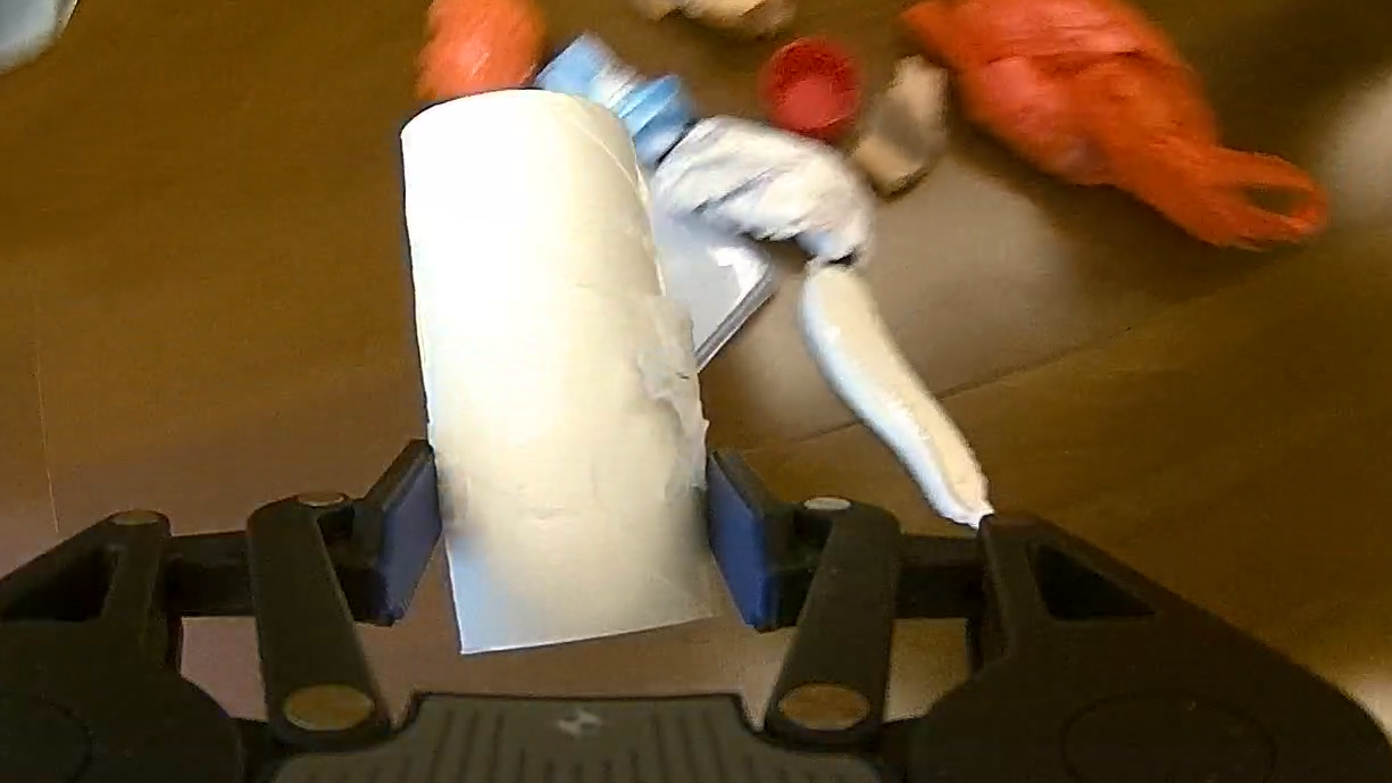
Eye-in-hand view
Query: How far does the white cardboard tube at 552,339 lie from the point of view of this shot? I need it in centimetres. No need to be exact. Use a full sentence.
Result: The white cardboard tube at 552,339 appears at a camera distance of 14cm.
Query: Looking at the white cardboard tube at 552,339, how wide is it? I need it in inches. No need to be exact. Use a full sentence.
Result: The white cardboard tube at 552,339 is roughly 2in across.
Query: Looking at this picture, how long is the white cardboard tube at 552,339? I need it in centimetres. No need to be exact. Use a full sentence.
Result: In the real world, the longest dimension of the white cardboard tube at 552,339 is about 9cm.
